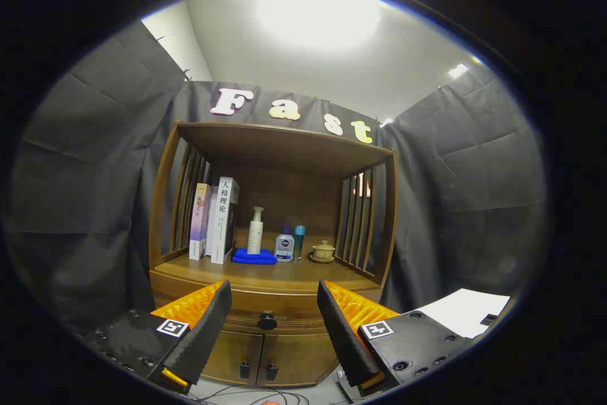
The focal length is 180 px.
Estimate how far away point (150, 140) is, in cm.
80.2
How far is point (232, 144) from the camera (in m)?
0.476
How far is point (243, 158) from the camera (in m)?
0.592
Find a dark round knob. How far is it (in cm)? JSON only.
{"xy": [267, 322], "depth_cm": 27.8}
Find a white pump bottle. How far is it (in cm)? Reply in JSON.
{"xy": [257, 225], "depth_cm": 58.4}
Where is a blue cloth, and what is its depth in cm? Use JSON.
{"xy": [265, 257], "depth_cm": 52.9}
